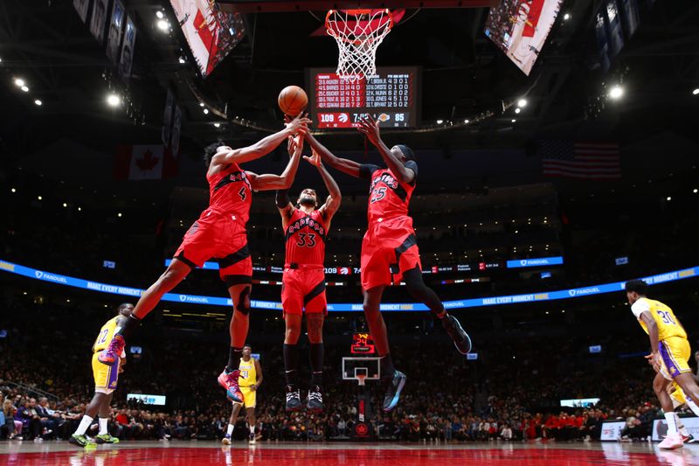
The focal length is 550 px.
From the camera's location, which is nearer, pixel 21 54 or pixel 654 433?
pixel 654 433

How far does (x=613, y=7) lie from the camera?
1481 cm

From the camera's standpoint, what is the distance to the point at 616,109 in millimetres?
25578

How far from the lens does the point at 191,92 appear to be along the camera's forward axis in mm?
21484

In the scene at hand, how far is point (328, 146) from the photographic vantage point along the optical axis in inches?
987

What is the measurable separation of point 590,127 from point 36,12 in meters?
24.4

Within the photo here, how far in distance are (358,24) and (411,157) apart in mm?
5489

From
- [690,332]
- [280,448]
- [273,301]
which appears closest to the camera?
[280,448]

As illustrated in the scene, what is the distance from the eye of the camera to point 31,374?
76.6ft

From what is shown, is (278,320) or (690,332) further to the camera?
(278,320)

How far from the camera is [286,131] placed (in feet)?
19.7

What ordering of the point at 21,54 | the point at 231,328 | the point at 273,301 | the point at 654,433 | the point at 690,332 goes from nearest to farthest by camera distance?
the point at 231,328, the point at 654,433, the point at 21,54, the point at 690,332, the point at 273,301

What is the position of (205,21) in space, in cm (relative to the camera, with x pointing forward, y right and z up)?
(1359, -354, 520)

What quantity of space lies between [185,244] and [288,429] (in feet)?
60.3

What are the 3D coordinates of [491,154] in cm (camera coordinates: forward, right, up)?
(3250, 836, 463)

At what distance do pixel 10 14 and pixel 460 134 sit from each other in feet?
57.8

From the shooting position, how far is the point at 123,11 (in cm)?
1495

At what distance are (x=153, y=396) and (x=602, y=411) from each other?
21.5 m

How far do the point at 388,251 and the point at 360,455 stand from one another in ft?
7.14

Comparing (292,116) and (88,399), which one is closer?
(292,116)

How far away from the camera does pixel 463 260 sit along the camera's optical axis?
3772cm

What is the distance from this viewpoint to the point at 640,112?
27.2m

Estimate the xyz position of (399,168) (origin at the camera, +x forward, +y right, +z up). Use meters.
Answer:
(5.93, 0.54, 0.69)
